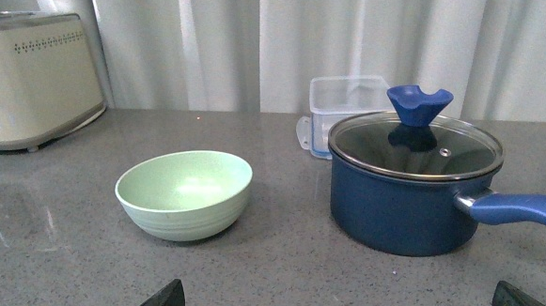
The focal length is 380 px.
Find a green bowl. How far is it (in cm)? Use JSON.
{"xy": [184, 196], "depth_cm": 42.6}
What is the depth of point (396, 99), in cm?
34.3
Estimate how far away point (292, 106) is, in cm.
73.4
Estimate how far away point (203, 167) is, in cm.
43.0
